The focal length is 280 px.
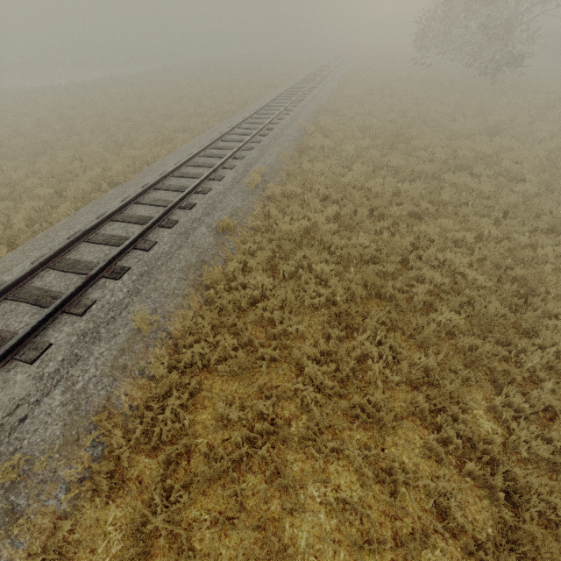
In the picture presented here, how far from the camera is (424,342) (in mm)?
5336

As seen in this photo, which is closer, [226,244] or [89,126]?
[226,244]

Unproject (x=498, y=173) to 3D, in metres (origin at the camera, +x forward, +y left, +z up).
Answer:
(10.98, -8.53, 4.17)

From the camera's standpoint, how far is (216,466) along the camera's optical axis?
148 inches

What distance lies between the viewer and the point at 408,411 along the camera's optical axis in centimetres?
453

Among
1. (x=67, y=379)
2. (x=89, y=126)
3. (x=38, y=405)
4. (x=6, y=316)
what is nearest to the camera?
(x=38, y=405)

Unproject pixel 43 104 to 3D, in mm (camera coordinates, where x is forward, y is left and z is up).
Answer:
(24109, 20380, 15106)

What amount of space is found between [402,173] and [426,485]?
10.1m

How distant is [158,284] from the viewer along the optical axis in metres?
6.30

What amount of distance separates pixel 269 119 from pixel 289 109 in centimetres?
347

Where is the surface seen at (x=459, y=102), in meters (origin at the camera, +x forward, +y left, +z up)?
(18.80, -12.01, 11.95)

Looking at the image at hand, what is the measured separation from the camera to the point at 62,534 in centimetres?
339

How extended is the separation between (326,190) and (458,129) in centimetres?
921

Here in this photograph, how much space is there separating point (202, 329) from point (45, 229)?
23.7 ft

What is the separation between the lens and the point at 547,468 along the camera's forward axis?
391cm

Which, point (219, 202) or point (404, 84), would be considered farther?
point (404, 84)

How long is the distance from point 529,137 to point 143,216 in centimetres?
1710

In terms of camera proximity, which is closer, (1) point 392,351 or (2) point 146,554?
(2) point 146,554

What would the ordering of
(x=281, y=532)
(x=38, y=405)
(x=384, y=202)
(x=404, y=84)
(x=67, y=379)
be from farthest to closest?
1. (x=404, y=84)
2. (x=384, y=202)
3. (x=67, y=379)
4. (x=38, y=405)
5. (x=281, y=532)

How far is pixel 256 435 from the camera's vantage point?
13.5ft
